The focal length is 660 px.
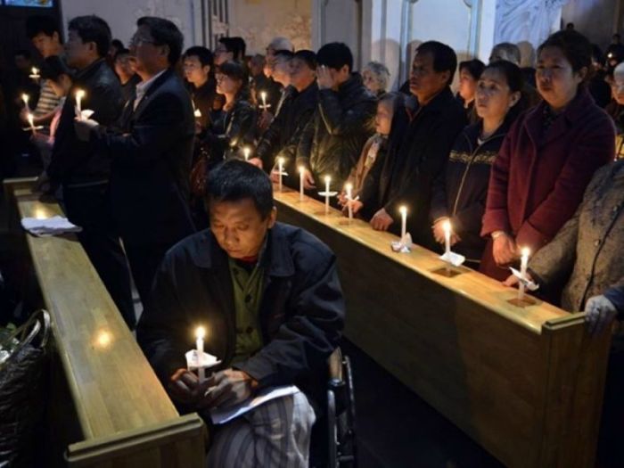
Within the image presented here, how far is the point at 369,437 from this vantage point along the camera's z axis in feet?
9.86

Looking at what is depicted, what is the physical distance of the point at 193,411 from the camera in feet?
6.25

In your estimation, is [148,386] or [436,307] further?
[436,307]

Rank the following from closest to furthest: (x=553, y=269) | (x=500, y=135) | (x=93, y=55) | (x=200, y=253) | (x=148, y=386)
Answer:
1. (x=148, y=386)
2. (x=200, y=253)
3. (x=553, y=269)
4. (x=500, y=135)
5. (x=93, y=55)

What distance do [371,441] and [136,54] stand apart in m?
2.21

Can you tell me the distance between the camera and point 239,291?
82.0 inches

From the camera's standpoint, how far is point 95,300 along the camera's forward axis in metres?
2.34

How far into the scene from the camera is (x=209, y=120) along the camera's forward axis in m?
5.95

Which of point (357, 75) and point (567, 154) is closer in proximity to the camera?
point (567, 154)

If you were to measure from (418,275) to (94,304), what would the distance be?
1354mm

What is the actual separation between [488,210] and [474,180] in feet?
0.79

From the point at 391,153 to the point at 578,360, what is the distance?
1718mm

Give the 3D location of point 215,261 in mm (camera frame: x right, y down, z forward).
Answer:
(-299, 86, 2057)

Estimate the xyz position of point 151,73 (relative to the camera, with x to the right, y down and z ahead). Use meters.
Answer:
(-0.82, -0.82, 3.39)

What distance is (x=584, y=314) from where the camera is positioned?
2.25 meters

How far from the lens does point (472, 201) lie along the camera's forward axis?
3236 mm

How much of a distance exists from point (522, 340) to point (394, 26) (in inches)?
207

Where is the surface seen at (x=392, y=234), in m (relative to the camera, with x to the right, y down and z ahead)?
(0.43, 0.00, 3.54)

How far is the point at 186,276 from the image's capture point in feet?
6.75

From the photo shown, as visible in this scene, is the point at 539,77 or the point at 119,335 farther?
the point at 539,77

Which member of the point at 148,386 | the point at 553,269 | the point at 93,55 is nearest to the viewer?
the point at 148,386

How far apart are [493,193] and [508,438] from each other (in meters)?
1.08

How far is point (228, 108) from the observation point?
19.0 feet
